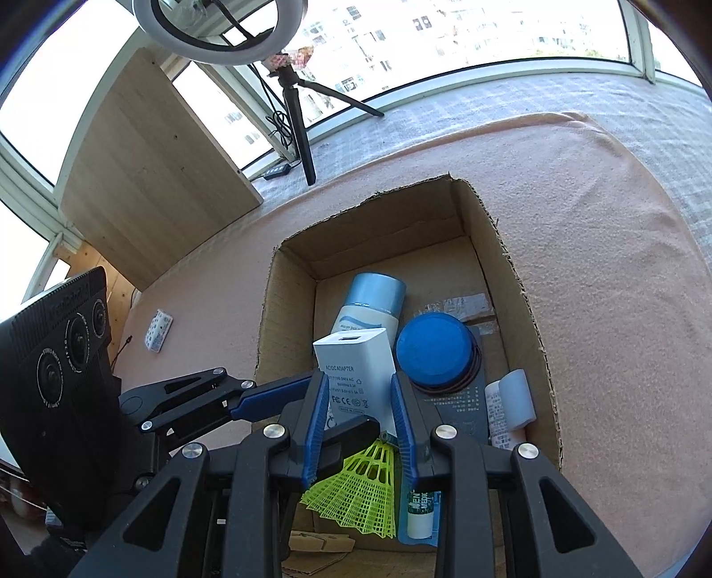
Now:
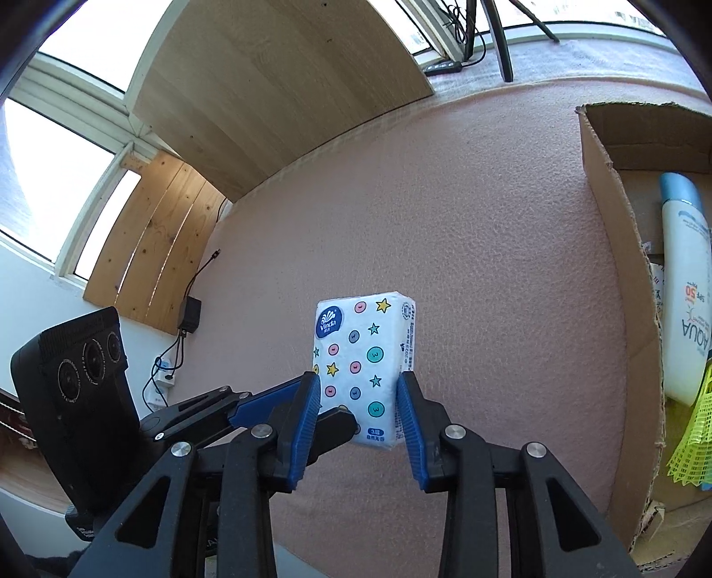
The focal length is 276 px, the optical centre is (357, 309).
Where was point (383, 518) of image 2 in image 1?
hidden
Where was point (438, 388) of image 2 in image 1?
[222, 440]
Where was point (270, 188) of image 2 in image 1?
[162, 285]
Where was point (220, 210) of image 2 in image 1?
[132, 298]
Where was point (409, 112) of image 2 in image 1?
[242, 225]
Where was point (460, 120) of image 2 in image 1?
[263, 236]
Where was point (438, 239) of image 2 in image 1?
[227, 345]
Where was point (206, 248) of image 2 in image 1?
[123, 332]
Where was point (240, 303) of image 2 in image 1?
[143, 383]
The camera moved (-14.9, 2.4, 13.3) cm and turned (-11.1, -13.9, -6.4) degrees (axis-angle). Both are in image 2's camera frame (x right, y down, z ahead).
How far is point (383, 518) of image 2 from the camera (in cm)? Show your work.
Same point in image 1: hidden, so can't triangulate
Depth ~ 15.8 cm
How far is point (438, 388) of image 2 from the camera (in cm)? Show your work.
Same point in image 1: (222, 440)
Lens distortion: too large to triangulate
Depth ~ 17.5 cm
